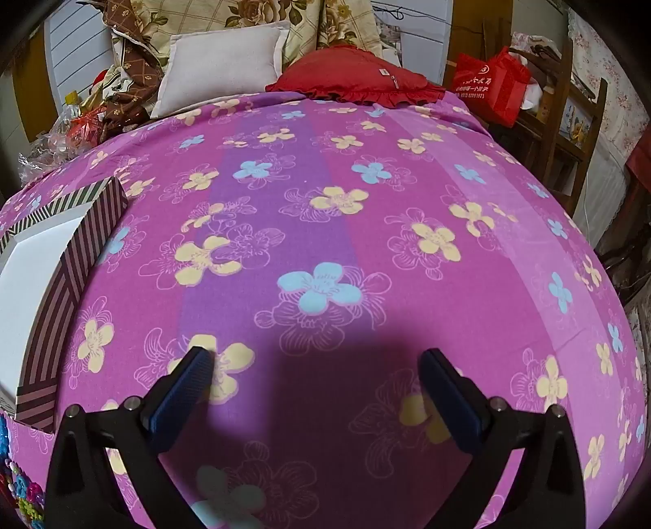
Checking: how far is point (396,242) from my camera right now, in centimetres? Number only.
16.0
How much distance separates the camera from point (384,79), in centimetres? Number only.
35.8
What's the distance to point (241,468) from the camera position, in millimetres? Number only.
83
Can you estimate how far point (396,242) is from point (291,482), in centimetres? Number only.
15.2
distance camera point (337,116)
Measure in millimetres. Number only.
320
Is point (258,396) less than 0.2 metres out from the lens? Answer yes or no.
yes
